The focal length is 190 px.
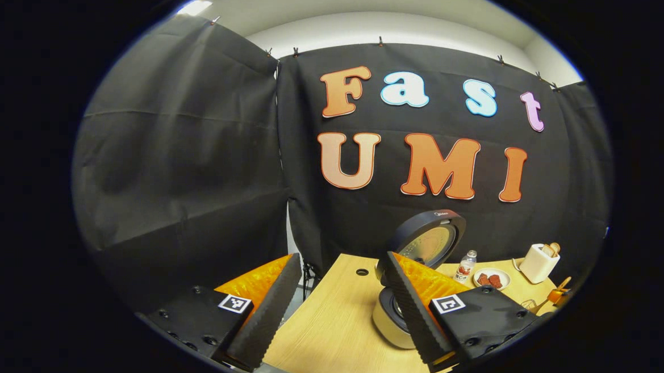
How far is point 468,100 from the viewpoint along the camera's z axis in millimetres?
596

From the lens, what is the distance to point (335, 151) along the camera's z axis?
2.975 feet

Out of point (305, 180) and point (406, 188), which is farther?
point (305, 180)

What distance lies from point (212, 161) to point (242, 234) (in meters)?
0.37

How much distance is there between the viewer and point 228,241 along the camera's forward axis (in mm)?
615

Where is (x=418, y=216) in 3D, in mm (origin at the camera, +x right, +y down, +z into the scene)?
(182, 74, 349)

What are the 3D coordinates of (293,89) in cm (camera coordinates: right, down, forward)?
(-23.7, -66.1, 93.3)

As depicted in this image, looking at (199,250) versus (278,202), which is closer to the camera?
(199,250)

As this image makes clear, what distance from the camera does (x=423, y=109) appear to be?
702mm

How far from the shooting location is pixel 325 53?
810mm

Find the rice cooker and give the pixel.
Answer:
(395, 317)

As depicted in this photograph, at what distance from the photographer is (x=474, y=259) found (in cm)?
48.2

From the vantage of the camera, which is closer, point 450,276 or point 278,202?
point 450,276

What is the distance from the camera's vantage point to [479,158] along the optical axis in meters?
0.63

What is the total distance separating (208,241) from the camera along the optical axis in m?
0.52

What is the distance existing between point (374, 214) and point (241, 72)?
1.07 m

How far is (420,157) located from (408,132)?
143 mm

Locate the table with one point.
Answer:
[329,328]

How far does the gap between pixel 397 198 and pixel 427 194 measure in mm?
146
